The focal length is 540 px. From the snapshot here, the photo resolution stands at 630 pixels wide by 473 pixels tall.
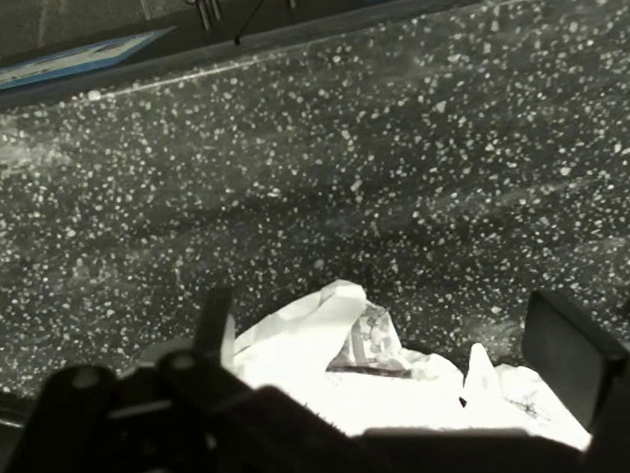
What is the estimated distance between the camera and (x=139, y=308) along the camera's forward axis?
24.6cm

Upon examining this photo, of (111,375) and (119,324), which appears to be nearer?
(111,375)

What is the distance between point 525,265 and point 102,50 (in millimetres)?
403

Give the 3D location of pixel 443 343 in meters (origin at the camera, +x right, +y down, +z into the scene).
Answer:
(0.059, 0.050, 0.260)

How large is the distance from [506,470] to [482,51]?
0.502ft

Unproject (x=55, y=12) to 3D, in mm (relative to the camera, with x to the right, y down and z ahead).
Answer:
(-477, -412, 967)

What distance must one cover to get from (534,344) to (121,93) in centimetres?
16.5

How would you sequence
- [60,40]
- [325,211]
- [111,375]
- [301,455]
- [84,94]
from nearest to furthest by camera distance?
[301,455], [111,375], [84,94], [325,211], [60,40]

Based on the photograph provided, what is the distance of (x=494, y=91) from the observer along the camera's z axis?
20.5cm

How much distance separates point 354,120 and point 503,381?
137 millimetres

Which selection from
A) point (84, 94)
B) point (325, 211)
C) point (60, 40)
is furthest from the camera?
point (60, 40)

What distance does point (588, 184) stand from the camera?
0.224 meters

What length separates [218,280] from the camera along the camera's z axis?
24.0 centimetres

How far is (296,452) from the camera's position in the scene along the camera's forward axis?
8.3cm

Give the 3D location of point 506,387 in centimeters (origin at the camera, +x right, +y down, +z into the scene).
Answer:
(8.5, 6.7, 25.0)

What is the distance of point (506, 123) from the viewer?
211mm

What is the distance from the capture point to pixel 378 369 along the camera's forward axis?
9.46 inches

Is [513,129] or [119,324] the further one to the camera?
[119,324]

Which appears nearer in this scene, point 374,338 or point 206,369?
point 206,369

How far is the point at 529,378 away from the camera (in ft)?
0.823

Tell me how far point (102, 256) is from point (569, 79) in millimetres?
198

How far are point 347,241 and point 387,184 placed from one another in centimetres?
3.0

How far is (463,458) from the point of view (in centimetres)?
9.2
